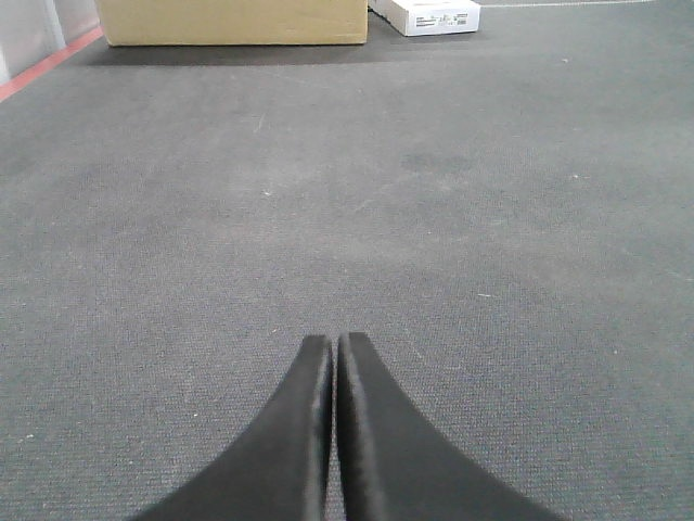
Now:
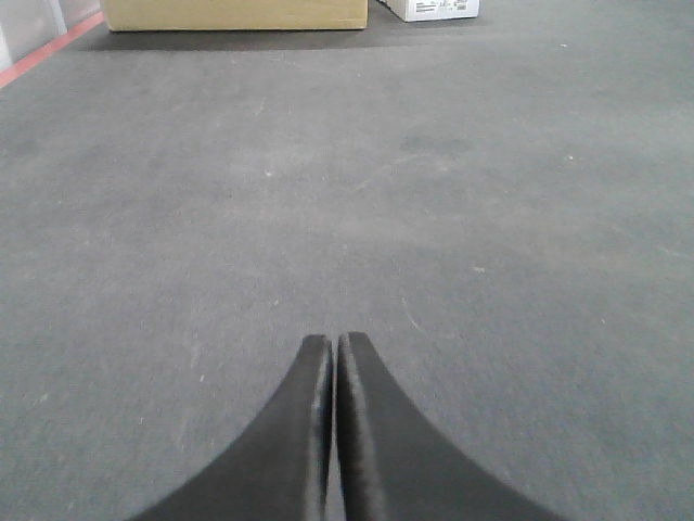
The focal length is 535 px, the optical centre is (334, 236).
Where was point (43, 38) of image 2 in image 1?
[42, 53]
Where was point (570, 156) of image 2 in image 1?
[576, 175]
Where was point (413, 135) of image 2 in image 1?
[415, 152]
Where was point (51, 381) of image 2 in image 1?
[38, 418]
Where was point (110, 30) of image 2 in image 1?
[109, 45]
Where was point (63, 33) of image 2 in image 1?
[62, 48]
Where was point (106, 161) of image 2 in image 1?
[102, 180]
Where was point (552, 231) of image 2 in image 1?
[559, 255]
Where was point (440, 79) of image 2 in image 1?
[442, 95]
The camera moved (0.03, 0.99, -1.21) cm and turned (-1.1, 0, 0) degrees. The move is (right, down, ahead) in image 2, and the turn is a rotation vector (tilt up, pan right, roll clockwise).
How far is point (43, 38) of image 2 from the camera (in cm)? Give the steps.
Match in image 1: (42, 53)
Lens distortion: small
With the camera's turn undone = (42, 53) rotated by (1.1, 0, 0) degrees = (40, 41)
Disparity in x = 40 − 43 = -3 px, too small to triangulate
Depth by eye ≈ 94.1 cm
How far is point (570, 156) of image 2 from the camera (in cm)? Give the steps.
Match in image 1: (576, 175)
Lens distortion: small
With the camera's turn undone = (576, 175) rotated by (1.1, 0, 0) degrees = (577, 165)
Disparity in y = 165 − 156 = 9 px, too small to triangulate
Depth by eye ≈ 51.1 cm
